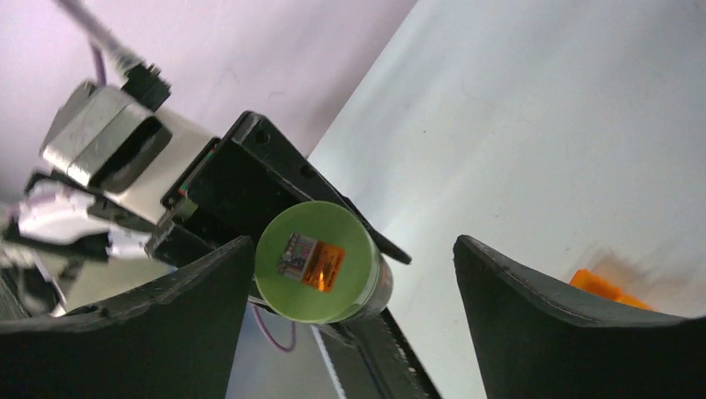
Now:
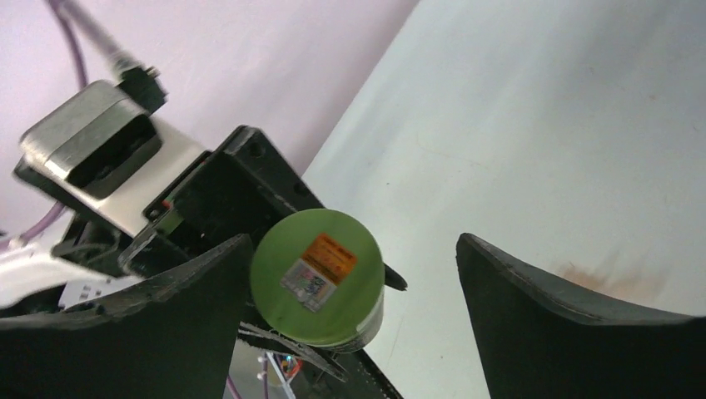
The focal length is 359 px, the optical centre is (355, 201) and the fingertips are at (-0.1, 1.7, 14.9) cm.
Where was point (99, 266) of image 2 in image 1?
[127, 226]
